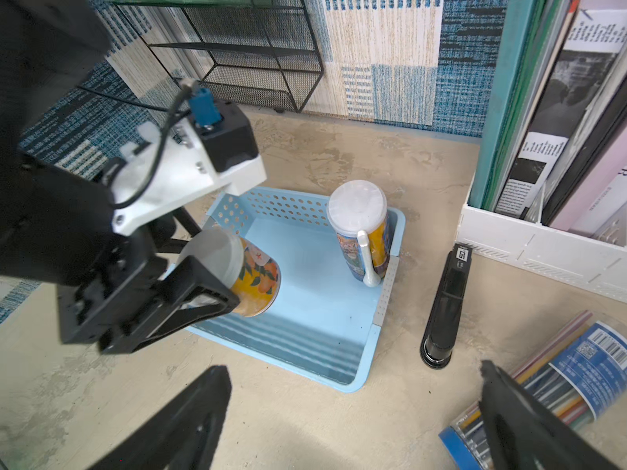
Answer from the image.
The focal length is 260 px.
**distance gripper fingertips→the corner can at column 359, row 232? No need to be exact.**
About 7 inches

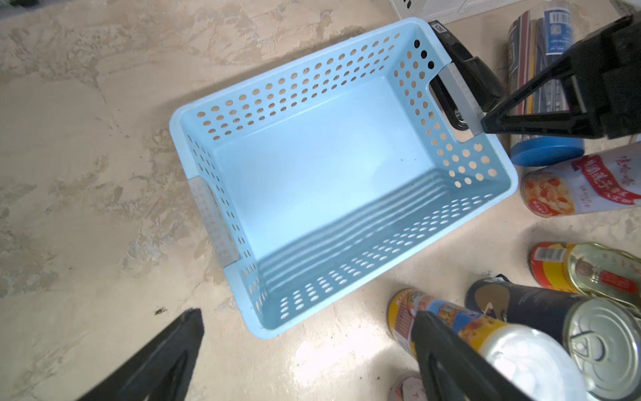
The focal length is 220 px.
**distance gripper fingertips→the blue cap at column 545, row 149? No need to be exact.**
About 14 inches

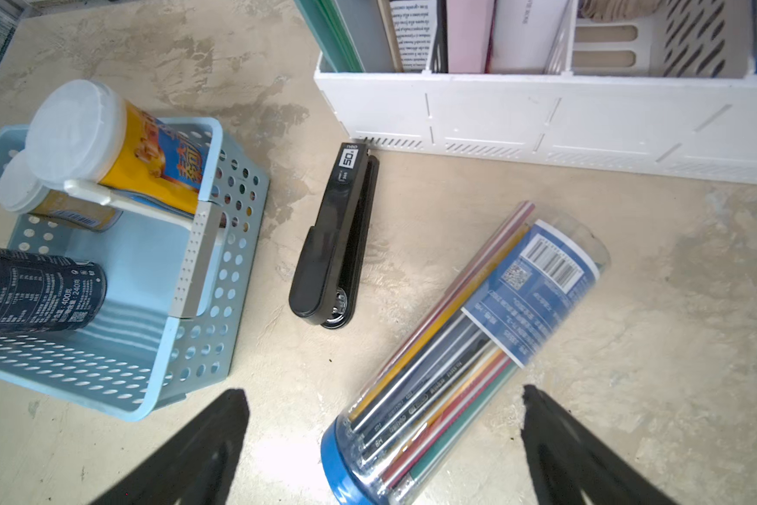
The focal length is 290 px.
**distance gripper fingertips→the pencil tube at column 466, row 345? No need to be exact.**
About 4 inches

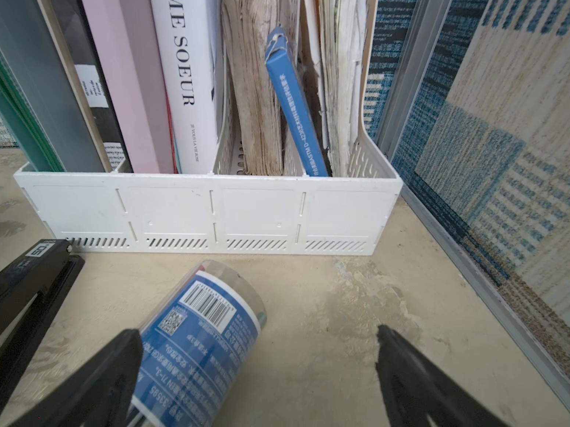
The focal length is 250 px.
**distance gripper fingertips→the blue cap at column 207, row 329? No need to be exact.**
About 2 inches

